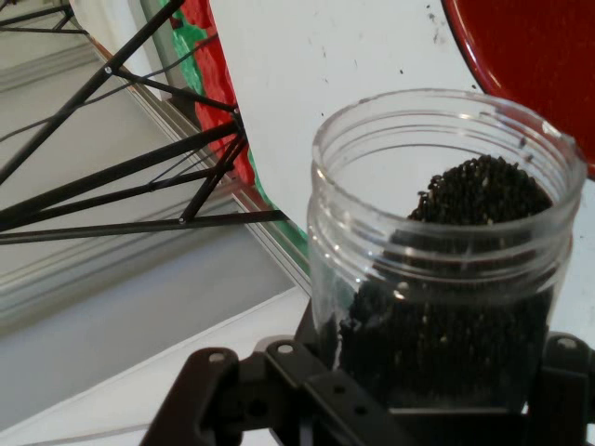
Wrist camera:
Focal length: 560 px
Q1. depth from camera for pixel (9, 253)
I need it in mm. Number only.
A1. 1107

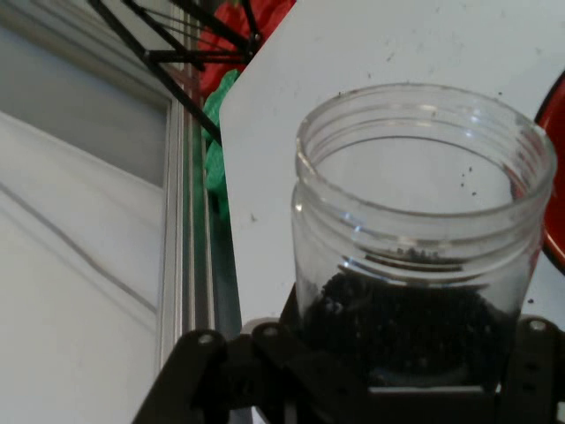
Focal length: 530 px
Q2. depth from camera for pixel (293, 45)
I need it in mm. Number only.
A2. 690

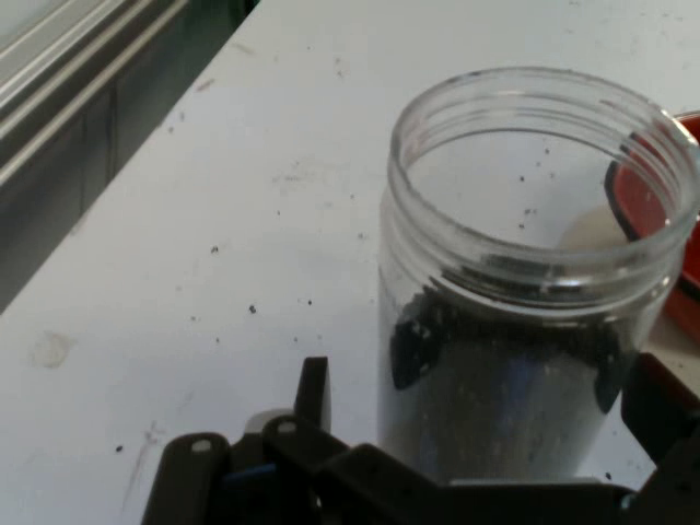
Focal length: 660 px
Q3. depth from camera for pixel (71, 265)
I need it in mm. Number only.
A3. 367

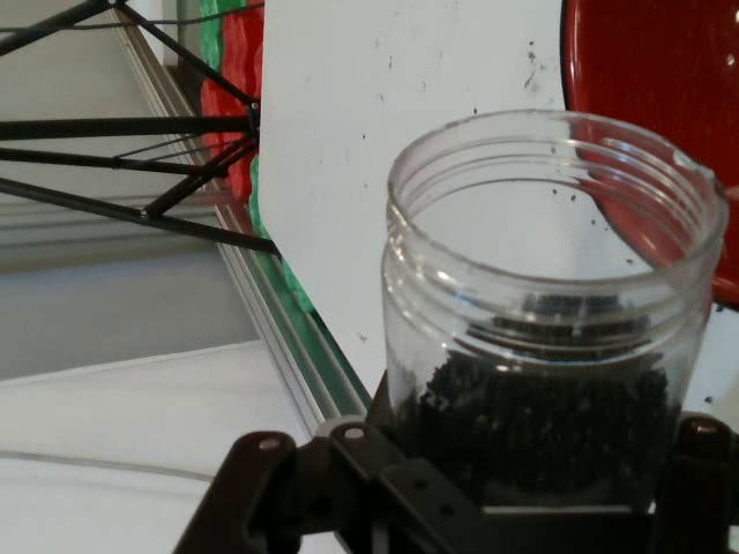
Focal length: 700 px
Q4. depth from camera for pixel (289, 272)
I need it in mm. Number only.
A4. 912

